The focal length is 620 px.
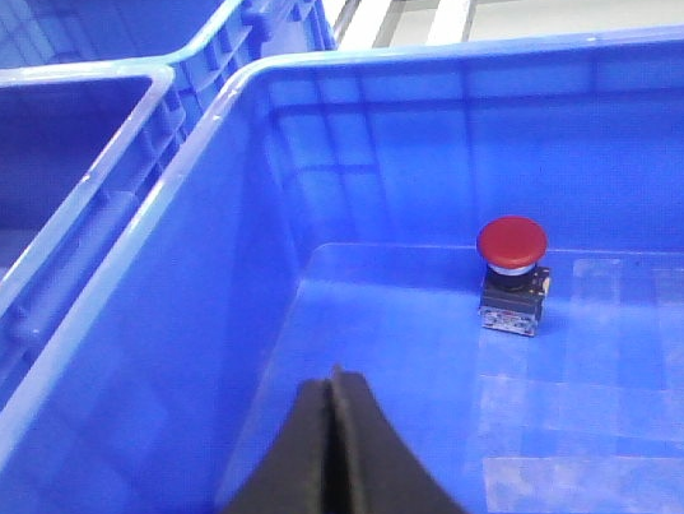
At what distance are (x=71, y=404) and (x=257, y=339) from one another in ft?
0.526

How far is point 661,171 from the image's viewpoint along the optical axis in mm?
361

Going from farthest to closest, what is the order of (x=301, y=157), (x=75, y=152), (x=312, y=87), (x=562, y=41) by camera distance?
(x=75, y=152) > (x=301, y=157) > (x=312, y=87) > (x=562, y=41)

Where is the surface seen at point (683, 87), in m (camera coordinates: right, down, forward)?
(0.173, -0.086, 0.323)

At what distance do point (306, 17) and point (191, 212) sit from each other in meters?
0.356

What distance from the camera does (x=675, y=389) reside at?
1.127ft

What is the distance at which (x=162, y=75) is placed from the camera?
0.403 meters

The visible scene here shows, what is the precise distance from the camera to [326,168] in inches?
16.76

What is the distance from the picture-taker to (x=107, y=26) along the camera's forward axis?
0.774 m

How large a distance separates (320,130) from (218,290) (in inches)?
4.99

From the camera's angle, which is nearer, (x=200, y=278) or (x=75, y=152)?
(x=200, y=278)

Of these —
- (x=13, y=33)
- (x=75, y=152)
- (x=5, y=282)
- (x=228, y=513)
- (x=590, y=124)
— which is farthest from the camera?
(x=13, y=33)

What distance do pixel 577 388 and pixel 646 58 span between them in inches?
7.05

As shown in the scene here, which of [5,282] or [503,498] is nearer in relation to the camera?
[5,282]

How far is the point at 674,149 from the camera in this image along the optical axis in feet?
1.145

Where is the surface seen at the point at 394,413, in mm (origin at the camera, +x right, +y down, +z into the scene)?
(31, 93, 374)

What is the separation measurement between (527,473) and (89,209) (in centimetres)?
26.9

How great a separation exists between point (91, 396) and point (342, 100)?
0.224 metres

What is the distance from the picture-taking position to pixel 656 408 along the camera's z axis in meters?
0.339

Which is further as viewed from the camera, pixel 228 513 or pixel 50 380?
pixel 50 380

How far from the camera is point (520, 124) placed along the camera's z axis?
0.362m

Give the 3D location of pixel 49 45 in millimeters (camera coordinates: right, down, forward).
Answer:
(-380, -274, 808)

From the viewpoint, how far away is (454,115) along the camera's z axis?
369mm
